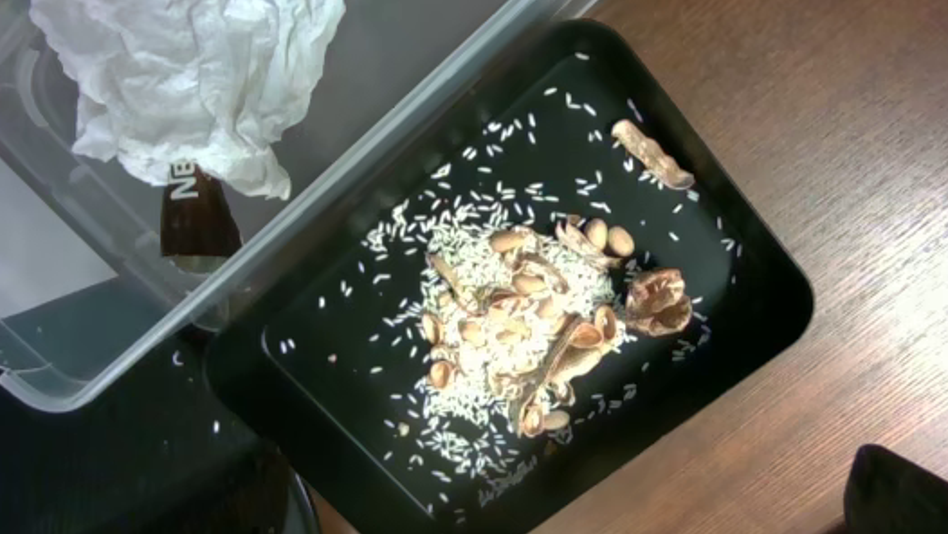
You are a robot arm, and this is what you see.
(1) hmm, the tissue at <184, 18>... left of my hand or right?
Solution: For the tissue at <184, 18>, it's left.
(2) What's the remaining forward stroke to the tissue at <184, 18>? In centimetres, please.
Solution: Close to 18.5 centimetres.
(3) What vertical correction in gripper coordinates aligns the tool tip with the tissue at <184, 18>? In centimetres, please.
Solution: Move 6.2 centimetres up.
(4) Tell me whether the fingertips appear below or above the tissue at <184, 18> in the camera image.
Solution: The fingertips appear below the tissue at <184, 18> in the camera image.
